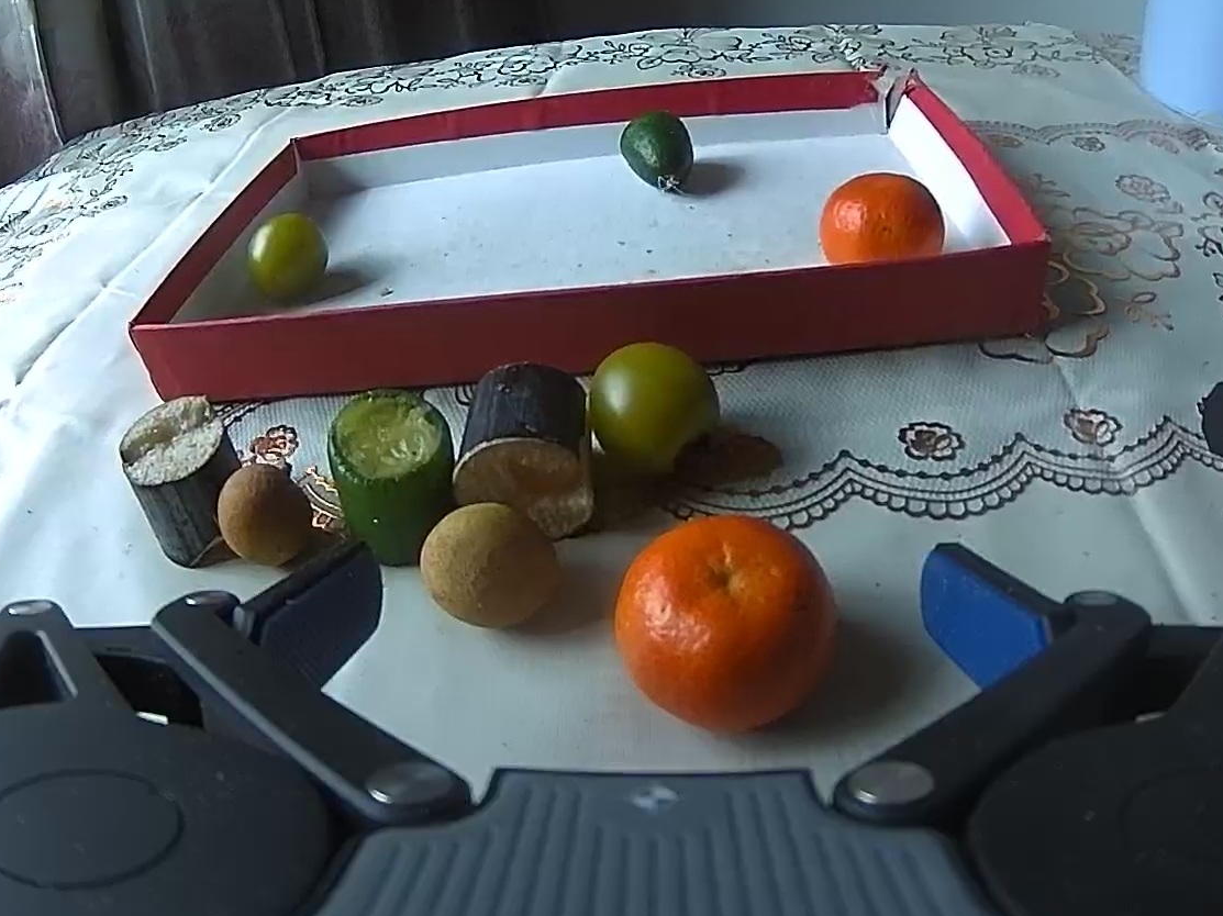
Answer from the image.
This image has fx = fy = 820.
Q: Along the camera's depth axis, is the dark green fruit at pixel (656, 149) closer or farther than the red shallow tray at pixel (587, 320)?
A: Farther
Q: Is the mandarin to the right of the green tomato-like fruit at pixel (651, 404) or to the left of it, in the image?
A: Right
Q: From the dark green fruit at pixel (656, 149) to the yellow-green fruit at pixel (287, 254): what is the 3D move in camera-relative left/right, up/down and forward/back?
A: Left: 0.145 m / down: 0.050 m / back: 0.053 m
Q: For the red shallow tray at pixel (587, 320), the stationary target, which direction must the mandarin be moved horizontally in the image?
A: Left
